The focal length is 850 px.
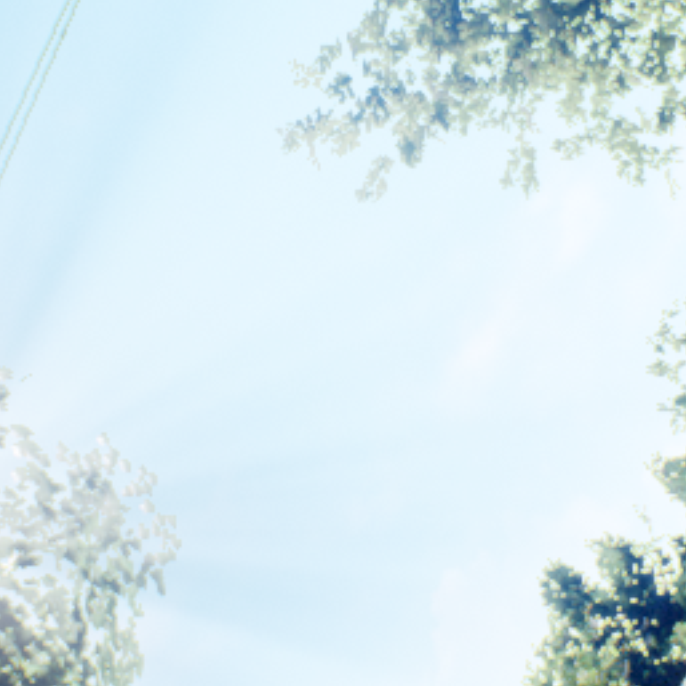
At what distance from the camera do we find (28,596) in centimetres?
1125

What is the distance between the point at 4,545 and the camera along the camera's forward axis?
1172cm

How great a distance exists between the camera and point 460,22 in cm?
2168

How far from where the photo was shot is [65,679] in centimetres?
1732

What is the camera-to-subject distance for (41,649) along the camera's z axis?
1631cm

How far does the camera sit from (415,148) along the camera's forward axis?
870 inches

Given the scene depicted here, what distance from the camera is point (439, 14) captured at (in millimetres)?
20609
